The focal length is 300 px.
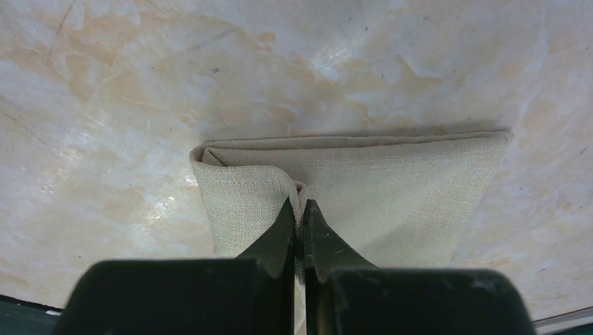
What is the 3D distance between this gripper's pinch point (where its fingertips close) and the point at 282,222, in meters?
0.040

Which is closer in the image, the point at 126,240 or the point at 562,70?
the point at 562,70

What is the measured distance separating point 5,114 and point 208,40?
3.79 inches

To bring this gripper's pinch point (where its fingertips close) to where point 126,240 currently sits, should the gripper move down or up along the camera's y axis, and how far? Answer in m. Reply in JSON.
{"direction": "down", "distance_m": 0.028}

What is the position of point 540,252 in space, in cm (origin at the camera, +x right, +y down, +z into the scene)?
(20.9, 7.4, 26.1)

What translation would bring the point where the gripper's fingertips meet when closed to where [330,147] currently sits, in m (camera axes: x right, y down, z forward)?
(0.015, -0.030, 0.010)

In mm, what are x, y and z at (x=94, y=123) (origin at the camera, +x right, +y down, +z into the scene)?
(-95, -20, 137)

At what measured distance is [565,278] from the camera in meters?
0.301

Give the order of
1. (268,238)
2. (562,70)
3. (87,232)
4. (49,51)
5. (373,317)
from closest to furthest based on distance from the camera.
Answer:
(373,317) < (268,238) < (49,51) < (562,70) < (87,232)

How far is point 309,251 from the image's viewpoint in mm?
84

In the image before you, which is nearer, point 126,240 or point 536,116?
point 536,116

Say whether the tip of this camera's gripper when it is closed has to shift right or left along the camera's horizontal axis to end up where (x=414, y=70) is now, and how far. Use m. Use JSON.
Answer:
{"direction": "right", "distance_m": 0.051}

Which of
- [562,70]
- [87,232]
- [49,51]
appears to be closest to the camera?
[49,51]

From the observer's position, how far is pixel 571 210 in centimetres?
22.3

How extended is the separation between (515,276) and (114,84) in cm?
35.4

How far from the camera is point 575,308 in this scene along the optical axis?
360 millimetres

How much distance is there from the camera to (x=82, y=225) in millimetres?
181

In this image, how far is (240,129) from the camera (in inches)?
5.81

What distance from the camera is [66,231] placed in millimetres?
182

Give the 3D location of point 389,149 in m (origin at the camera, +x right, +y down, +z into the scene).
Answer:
(0.047, -0.010, 0.159)

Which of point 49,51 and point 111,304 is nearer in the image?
point 111,304

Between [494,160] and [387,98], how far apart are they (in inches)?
2.96

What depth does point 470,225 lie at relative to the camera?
8.74 inches

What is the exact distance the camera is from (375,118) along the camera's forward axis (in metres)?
0.152

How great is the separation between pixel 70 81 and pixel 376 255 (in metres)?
0.208

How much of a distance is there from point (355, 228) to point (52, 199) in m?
0.178

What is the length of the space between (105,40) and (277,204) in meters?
0.099
